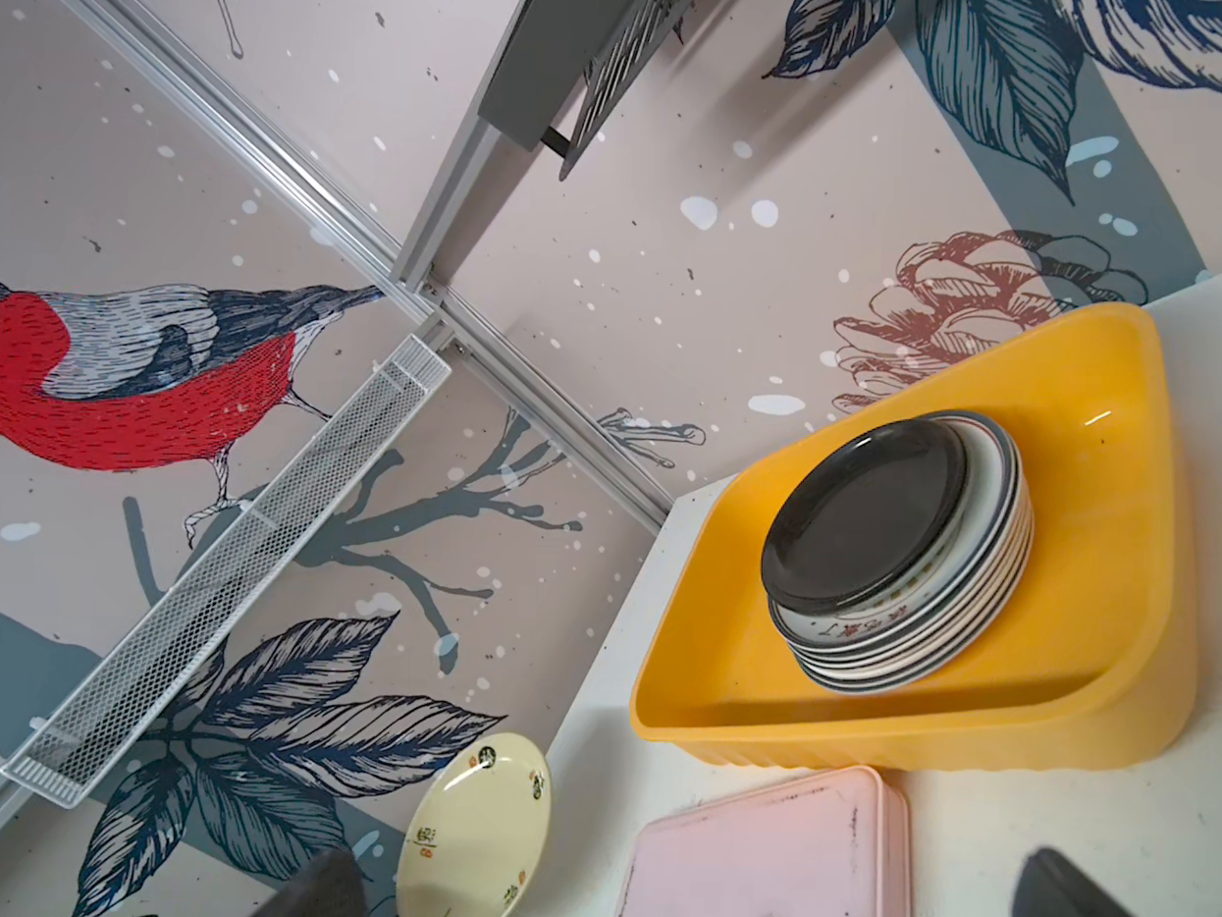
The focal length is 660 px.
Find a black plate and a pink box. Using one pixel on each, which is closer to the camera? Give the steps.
Black plate: at (866, 511), depth ≈ 43.2 cm
Pink box: at (768, 879), depth ≈ 35.2 cm
Comparison: 35.2 < 43.2
Closer: pink box
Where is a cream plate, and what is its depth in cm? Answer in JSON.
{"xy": [480, 822], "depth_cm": 54.7}
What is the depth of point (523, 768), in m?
0.544
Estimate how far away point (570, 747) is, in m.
0.670
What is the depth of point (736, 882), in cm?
36.6
